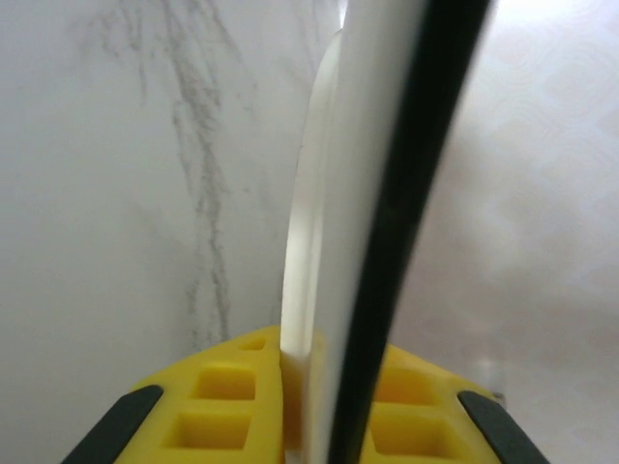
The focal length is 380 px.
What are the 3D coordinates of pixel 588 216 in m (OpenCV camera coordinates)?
(0.221, -0.011, 0.295)

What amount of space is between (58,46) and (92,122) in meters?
0.019

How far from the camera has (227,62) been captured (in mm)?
159

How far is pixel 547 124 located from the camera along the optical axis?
10.99 inches

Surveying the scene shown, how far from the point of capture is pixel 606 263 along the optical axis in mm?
304

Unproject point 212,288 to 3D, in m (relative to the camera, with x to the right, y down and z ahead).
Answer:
(-0.037, 0.022, 0.145)

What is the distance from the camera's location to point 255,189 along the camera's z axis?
0.176 metres

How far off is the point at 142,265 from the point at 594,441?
47.8cm

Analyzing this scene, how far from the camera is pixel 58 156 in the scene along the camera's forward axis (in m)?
0.092

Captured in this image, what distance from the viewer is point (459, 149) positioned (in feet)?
1.018

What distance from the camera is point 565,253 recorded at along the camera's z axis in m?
0.314

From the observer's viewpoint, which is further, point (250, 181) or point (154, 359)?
point (250, 181)

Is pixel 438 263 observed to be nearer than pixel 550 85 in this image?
No

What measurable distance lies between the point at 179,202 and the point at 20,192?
50mm

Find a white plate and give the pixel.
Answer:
(363, 193)

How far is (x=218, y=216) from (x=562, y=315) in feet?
1.097

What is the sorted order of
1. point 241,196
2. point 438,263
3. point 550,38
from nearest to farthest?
point 241,196, point 550,38, point 438,263

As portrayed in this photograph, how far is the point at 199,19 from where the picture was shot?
0.472 ft
